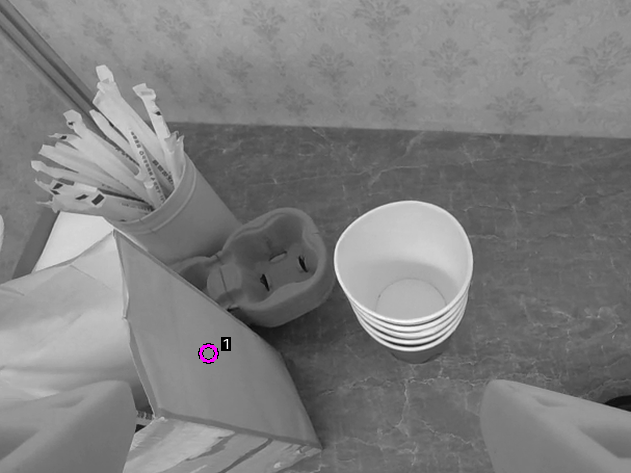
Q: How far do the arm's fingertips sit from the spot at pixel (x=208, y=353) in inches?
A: 6.9
